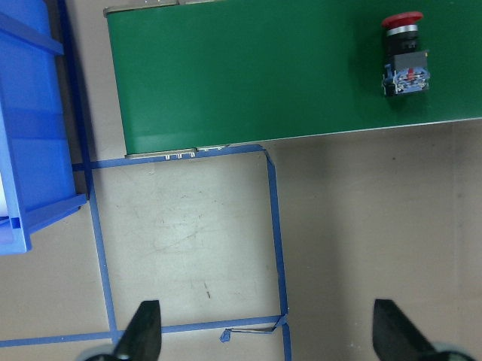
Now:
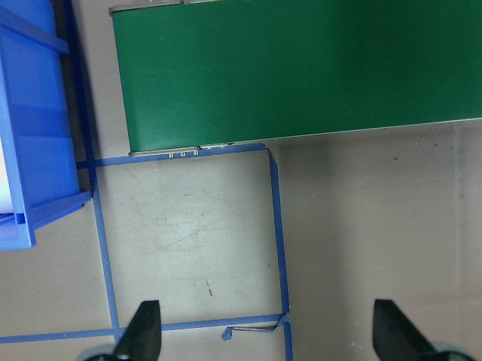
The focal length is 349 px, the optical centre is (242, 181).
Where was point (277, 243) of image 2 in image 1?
[275, 244]
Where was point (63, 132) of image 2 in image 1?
[59, 135]
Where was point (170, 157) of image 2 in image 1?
[167, 159]
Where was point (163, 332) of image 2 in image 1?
[162, 333]
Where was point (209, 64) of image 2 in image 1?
[205, 65]
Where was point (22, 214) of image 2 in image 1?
[17, 219]
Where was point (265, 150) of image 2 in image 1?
[262, 151]
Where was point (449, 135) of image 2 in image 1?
[447, 135]
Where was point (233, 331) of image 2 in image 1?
[232, 333]
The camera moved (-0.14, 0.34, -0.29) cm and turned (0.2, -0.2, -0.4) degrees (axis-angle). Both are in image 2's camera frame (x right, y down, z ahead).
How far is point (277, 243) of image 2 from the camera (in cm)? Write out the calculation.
Same point in image 1: (275, 244)
Lens distortion: small
Corrected for the turn = (275, 244) rotated by (-0.2, 0.2, 0.4) degrees = (276, 246)
Shift in y = 246 − 243 = 3 px, too small to triangulate
Estimated depth ≈ 47.3 cm
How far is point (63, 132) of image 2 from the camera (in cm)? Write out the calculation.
Same point in image 1: (59, 135)
Lens distortion: small
Corrected for the turn = (59, 135) rotated by (-0.2, 0.2, 0.4) degrees = (61, 135)
Shift in y = 135 − 132 = 3 px, too small to triangulate
Estimated depth ≈ 43.4 cm
